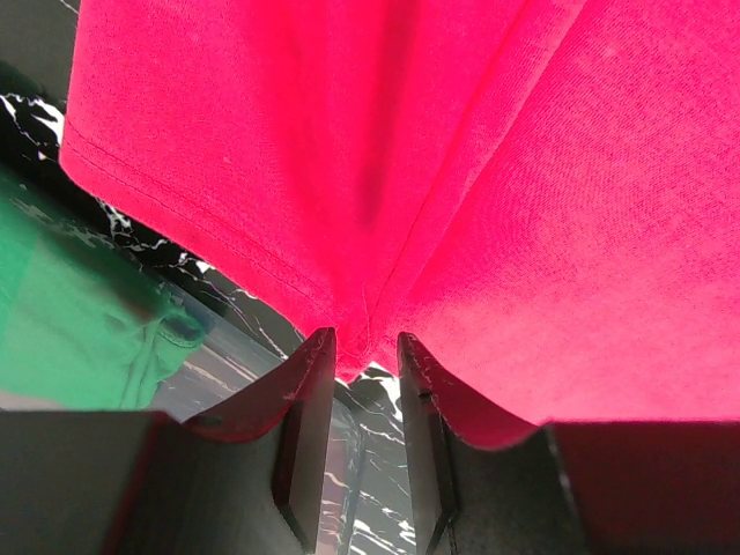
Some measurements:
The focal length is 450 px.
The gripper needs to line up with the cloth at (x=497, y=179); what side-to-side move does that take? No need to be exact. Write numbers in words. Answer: Four centimetres right
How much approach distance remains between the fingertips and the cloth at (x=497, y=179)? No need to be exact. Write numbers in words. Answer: Three centimetres
